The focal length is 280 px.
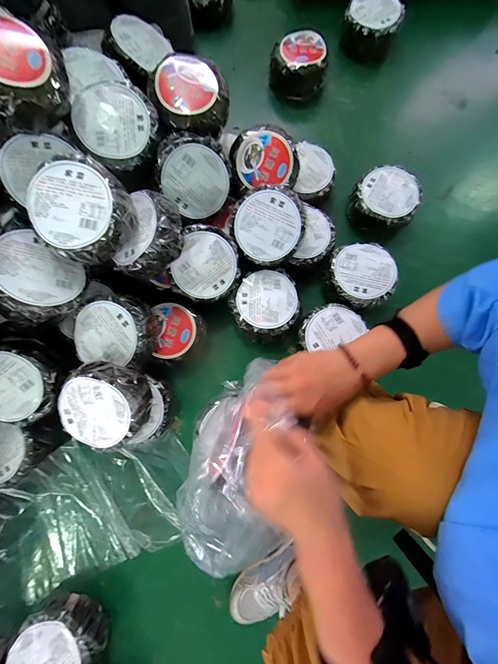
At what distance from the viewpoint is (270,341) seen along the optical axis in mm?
753

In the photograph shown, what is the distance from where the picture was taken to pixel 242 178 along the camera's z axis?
0.69 meters

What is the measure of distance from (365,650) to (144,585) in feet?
2.11

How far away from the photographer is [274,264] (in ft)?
2.29

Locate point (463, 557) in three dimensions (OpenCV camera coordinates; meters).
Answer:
(0.176, 0.186, 0.228)

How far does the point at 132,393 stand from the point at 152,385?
106 millimetres

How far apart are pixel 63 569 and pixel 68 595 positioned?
0.05 m

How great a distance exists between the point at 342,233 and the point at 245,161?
0.45m

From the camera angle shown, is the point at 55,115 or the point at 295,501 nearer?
the point at 295,501

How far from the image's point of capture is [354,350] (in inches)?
13.58

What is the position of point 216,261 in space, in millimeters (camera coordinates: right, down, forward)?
(-78, -167, 660)

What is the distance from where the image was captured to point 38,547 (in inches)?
26.13

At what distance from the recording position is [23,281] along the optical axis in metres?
0.51

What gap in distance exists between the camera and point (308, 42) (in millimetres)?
824

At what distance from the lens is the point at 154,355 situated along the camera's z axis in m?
0.68

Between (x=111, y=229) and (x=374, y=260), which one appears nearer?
(x=111, y=229)

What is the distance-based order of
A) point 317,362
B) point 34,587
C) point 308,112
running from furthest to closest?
point 308,112
point 34,587
point 317,362

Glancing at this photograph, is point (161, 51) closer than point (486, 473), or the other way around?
point (486, 473)

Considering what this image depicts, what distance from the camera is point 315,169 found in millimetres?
772

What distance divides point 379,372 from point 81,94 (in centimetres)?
77.4

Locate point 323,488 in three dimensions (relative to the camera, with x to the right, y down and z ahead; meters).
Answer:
(0.064, 0.135, 0.240)

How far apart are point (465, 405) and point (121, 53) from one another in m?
1.26

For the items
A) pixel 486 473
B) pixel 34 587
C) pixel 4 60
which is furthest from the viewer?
pixel 34 587
